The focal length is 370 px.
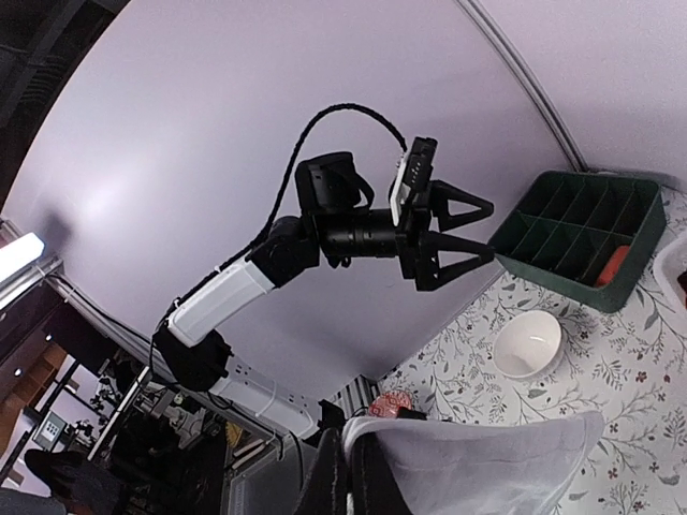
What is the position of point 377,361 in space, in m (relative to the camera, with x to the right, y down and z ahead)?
(0.076, 0.252, 0.850)

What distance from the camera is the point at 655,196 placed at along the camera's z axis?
42.1cm

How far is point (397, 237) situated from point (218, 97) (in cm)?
44.1

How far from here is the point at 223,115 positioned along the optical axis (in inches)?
23.86

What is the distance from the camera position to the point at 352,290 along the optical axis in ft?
2.54

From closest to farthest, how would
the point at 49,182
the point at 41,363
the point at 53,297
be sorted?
the point at 49,182
the point at 53,297
the point at 41,363

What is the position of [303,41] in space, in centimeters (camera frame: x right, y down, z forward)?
(-7.6, -38.6, 58.1)

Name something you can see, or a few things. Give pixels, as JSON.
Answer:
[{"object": "white cloth", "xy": [483, 461]}]

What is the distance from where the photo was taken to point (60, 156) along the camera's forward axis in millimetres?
568

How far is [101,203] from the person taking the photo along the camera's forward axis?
0.62 meters

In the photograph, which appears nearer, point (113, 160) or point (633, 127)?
point (633, 127)

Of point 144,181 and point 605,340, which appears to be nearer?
point 605,340

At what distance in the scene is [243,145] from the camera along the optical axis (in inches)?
24.90

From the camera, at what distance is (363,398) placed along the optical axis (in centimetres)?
78.7

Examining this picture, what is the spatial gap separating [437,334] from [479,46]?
0.61 metres

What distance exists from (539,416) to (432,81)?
2.027 ft

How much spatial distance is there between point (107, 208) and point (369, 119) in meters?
0.55

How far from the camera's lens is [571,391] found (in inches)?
17.29
